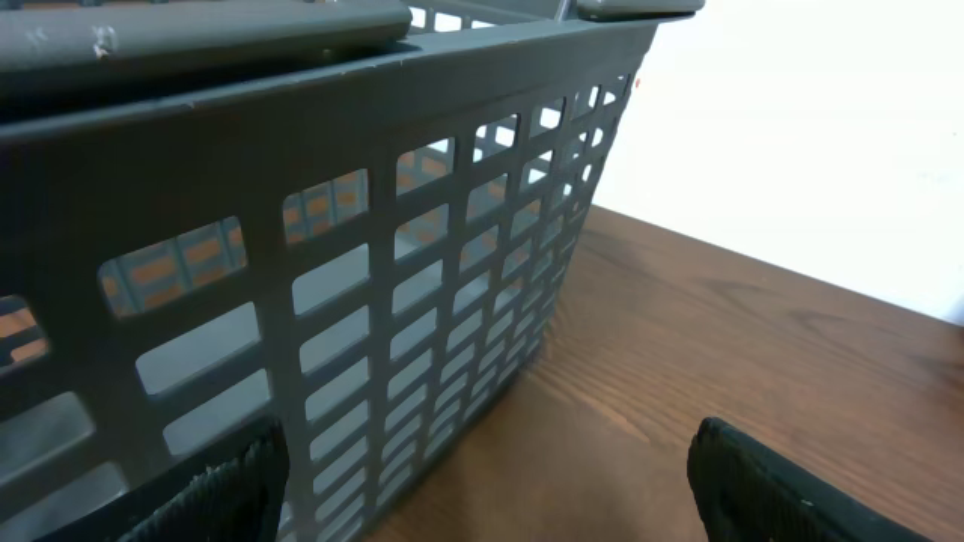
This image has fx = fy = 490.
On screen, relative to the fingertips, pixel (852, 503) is lower.
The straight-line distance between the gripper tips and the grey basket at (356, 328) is 3 inches.
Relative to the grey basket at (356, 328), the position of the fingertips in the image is lower.
